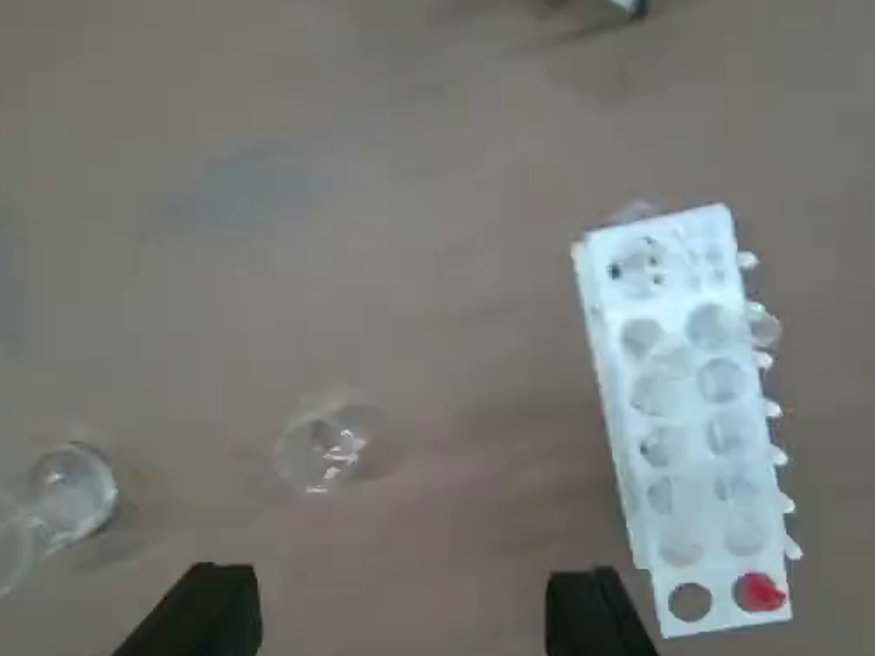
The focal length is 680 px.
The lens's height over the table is 446 mm.
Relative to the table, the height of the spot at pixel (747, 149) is 0 mm.
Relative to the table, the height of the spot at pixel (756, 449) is 98 mm.
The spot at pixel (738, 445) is 97 mm above the table.
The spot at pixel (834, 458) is 0 mm above the table.
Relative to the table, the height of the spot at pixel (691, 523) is 97 mm.
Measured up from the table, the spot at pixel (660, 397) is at 98 mm.
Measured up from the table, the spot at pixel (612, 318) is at 99 mm.
